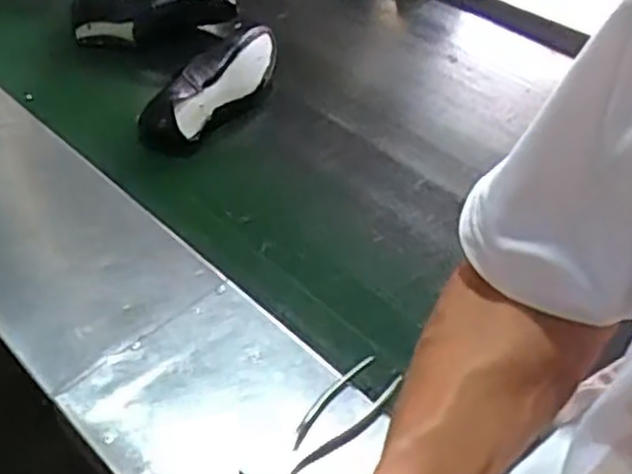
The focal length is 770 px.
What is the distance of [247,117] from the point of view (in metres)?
1.096

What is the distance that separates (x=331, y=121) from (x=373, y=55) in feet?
0.635

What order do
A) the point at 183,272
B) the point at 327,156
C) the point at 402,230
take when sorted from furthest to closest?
the point at 327,156 → the point at 402,230 → the point at 183,272

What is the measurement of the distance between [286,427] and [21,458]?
773 millimetres

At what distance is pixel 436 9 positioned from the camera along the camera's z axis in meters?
1.348

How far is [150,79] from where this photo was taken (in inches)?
49.32

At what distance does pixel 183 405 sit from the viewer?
2.360ft

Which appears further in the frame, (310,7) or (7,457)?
(310,7)

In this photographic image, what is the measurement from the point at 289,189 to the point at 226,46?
0.814 feet

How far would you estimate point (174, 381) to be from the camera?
0.742m

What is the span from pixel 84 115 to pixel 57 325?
57.7 centimetres

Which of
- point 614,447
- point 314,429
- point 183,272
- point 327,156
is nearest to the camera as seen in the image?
point 614,447

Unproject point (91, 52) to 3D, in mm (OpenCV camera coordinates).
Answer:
(-360, -296, 1198)

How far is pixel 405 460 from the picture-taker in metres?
0.379

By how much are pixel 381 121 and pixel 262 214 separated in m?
0.273

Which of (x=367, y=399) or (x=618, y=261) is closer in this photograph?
(x=618, y=261)

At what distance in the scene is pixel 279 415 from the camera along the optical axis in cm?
71.8

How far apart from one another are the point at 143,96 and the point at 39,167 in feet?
1.253

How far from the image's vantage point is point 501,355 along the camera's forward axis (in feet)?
1.344

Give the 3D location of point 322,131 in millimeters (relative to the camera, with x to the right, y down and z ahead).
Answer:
(8, -150, 1091)

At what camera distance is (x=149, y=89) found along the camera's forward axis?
1.266 meters

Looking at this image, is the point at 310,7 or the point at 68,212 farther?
the point at 310,7

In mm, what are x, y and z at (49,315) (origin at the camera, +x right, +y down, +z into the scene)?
(-275, 81, 778)
